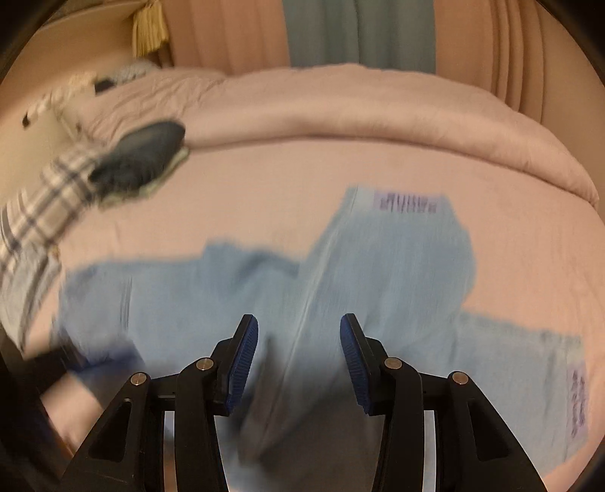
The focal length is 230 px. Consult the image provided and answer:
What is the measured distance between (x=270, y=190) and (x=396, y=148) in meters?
0.281

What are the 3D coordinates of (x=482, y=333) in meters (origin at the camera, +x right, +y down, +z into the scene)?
(0.175, 0.073, 0.170)

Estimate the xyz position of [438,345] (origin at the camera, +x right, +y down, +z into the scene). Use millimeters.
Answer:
(121, 78, 174)

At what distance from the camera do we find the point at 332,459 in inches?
5.01

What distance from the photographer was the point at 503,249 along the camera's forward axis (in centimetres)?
23.0

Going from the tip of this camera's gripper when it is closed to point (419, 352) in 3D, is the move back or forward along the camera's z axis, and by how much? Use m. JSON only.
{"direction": "forward", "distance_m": 0.044}

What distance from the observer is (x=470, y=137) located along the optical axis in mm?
368

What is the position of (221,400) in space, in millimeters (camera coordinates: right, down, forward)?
(-27, 47, 63)

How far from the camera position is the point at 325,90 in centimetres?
54.9

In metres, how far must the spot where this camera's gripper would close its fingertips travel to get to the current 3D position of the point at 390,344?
0.099

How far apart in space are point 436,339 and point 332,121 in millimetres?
469

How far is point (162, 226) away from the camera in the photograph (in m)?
0.352

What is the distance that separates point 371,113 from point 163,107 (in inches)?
32.21

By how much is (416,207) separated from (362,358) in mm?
267

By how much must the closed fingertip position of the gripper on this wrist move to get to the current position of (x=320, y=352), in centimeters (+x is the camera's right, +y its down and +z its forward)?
(1.4, 4.3, 5.9)

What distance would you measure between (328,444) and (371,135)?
537 millimetres

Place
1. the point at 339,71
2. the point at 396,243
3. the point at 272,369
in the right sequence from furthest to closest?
1. the point at 339,71
2. the point at 396,243
3. the point at 272,369

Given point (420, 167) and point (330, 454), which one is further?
point (420, 167)

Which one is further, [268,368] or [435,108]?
[435,108]

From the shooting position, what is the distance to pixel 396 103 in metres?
0.417

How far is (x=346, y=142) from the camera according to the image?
0.461 meters

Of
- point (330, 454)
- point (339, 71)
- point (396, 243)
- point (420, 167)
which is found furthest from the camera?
point (339, 71)

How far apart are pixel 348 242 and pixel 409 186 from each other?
0.171 m

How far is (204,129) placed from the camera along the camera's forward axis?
529 mm

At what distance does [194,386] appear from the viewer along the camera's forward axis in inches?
2.53

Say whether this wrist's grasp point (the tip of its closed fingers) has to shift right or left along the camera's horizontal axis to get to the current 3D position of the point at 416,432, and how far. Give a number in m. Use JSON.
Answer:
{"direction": "right", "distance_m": 0.030}

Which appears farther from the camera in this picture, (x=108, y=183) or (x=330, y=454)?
(x=108, y=183)
